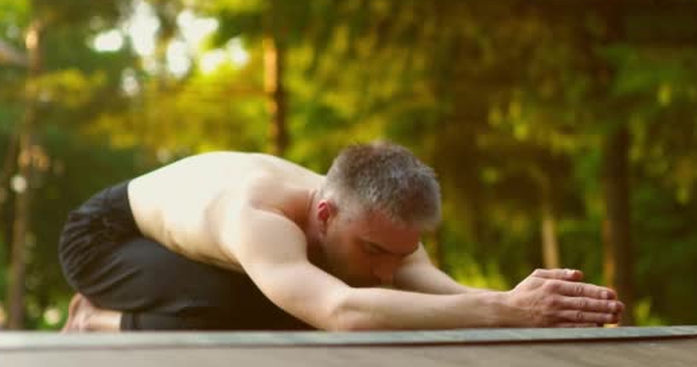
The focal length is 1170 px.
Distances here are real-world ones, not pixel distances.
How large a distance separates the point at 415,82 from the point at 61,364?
29.8 ft

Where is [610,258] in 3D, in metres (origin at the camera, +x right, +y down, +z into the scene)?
(2.25, 0.65, 10.00)

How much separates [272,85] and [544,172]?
139 inches

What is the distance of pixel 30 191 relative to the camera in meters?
18.0

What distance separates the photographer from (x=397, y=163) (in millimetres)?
3261

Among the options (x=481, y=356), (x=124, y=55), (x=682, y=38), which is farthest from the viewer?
(x=124, y=55)

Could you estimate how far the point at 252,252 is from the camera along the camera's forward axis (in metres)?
3.06

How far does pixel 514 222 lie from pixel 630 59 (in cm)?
692

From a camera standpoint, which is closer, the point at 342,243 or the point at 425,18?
the point at 342,243

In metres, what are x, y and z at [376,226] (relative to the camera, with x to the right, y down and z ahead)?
(0.08, 0.12, 3.23)

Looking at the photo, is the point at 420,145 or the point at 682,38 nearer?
the point at 682,38

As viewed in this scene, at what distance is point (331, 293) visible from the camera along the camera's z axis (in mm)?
2870

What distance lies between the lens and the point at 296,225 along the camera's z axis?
325 centimetres

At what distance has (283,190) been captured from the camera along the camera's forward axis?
344cm

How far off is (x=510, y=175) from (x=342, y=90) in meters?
3.51

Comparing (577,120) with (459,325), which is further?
(577,120)

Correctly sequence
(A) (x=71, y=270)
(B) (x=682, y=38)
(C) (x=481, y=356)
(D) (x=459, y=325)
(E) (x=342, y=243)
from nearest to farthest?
(C) (x=481, y=356) < (D) (x=459, y=325) < (E) (x=342, y=243) < (A) (x=71, y=270) < (B) (x=682, y=38)

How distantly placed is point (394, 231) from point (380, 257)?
15 centimetres

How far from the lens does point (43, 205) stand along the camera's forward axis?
30262 millimetres

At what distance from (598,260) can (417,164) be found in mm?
16200

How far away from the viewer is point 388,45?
9.91 m

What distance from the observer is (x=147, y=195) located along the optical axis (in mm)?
3996

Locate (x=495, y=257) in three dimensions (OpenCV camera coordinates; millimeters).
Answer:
(2615, 1314, 20712)
